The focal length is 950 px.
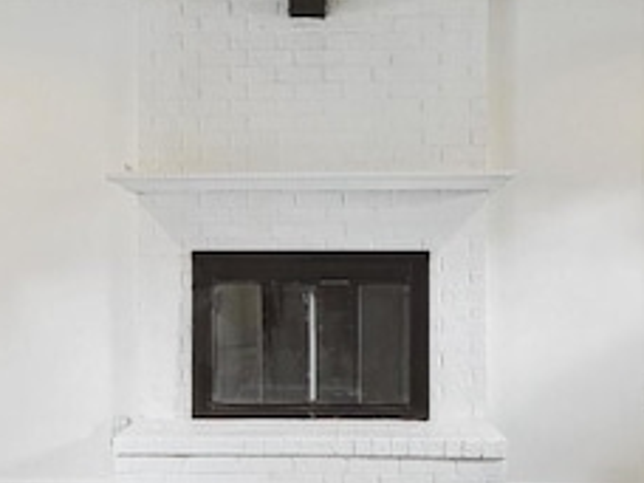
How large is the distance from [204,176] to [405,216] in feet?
3.18

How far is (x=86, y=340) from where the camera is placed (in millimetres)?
4601

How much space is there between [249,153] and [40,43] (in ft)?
3.84

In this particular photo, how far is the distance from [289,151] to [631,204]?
1.65 metres

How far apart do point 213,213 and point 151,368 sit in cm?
80

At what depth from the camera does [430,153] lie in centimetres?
453

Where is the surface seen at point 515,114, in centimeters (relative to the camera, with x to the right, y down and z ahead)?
(93, -61, 459)

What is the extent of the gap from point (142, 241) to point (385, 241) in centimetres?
116

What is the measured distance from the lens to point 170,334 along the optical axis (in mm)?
4536

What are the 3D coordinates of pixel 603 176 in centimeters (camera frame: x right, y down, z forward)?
(134, -31, 457)

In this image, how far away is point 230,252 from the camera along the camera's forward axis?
14.9 feet

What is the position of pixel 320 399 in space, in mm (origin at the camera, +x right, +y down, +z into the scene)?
(-10, 761, 4557)

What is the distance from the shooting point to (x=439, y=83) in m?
4.53

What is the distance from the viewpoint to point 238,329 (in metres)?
4.58

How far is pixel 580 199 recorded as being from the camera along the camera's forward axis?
4.57 meters

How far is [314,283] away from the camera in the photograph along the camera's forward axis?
15.0 ft

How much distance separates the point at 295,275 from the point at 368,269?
0.35 metres

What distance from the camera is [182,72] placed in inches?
179
